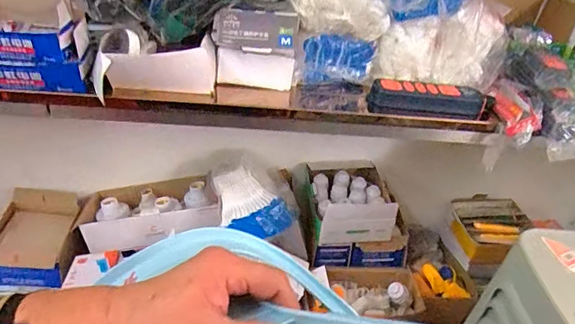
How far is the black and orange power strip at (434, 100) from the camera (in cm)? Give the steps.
Endpoints: (367, 94), (486, 103)
True span ≈ 20.5 cm
Span in pixels = √((486 − 367)² + (103 − 94)²) = 119 px
Focal length ≈ 440 px
Distance from the camera = focal length × true span ÷ span in pixels = 440 × 20.5 ÷ 119 = 75.8 cm
